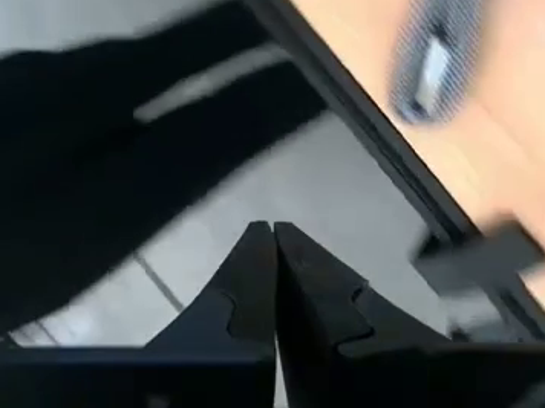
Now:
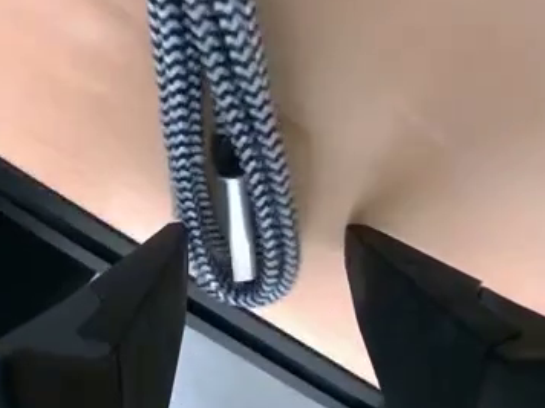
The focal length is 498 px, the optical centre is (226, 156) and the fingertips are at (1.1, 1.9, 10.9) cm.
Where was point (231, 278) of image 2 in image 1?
[421, 114]
